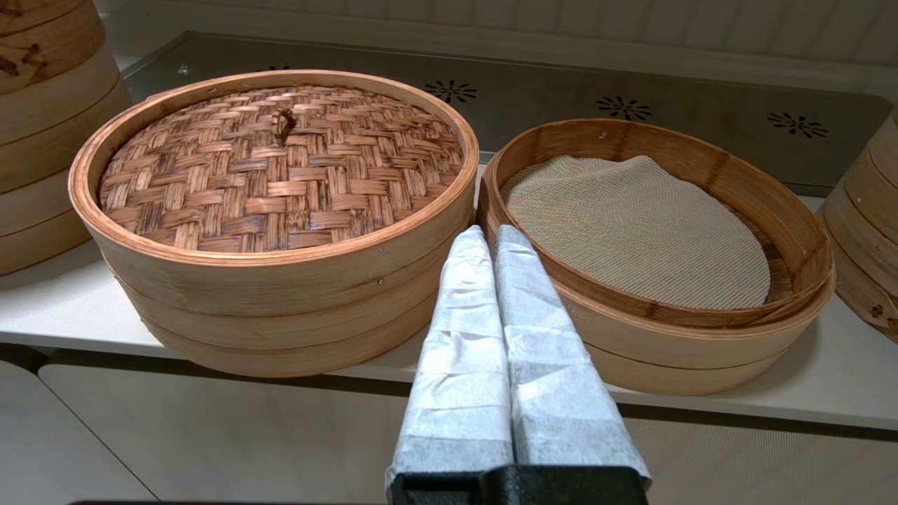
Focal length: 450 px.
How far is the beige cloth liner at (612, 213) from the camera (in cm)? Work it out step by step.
True size ≈ 22.7 cm
Endpoints: (529, 167), (764, 298)
Size in pixels = sqrt((764 - 529)^2 + (298 - 167)^2) = 269 px
Depth = focal length * true size / size in pixels = 450 * 22.7 / 269 = 38.0 cm
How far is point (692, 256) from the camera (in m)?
0.38
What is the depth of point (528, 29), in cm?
83.6
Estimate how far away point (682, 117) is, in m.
0.64
